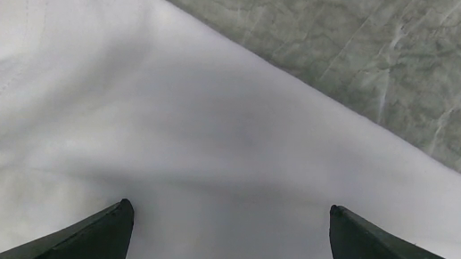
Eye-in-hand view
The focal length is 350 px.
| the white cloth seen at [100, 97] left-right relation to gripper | left |
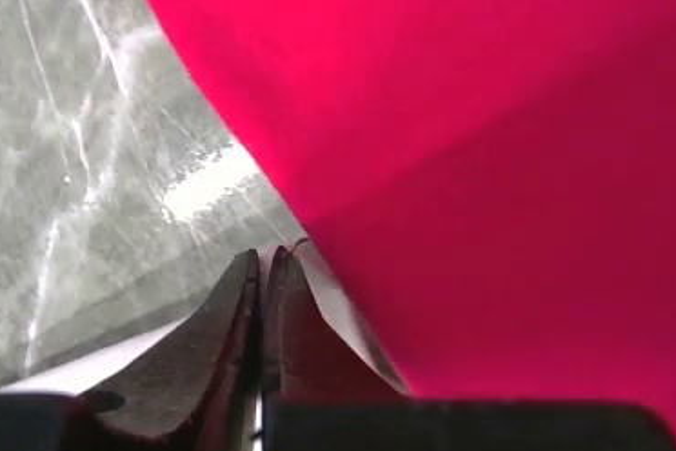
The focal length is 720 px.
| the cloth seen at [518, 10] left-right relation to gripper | right |
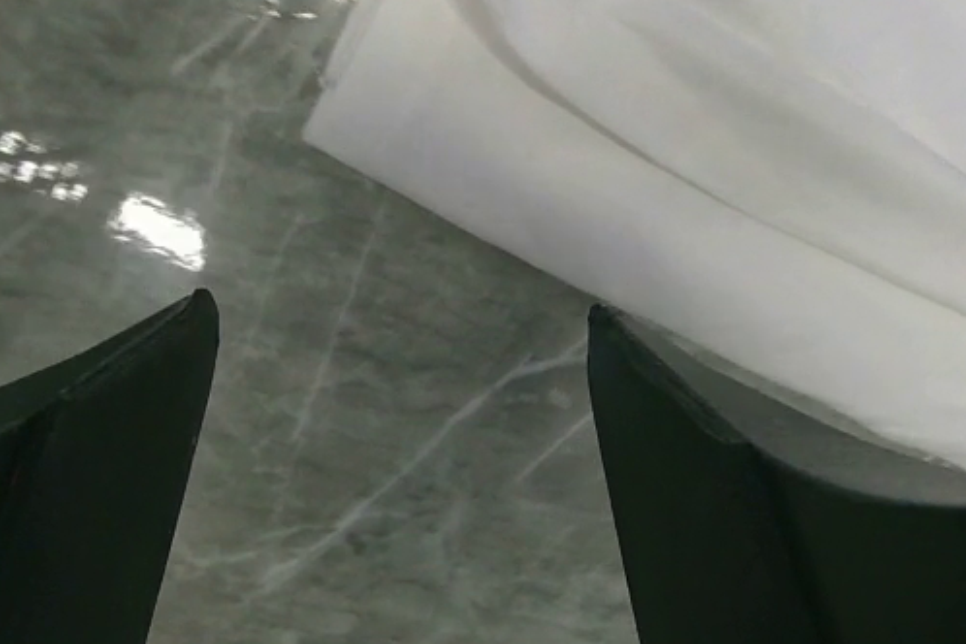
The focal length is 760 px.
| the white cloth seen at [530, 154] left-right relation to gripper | right |
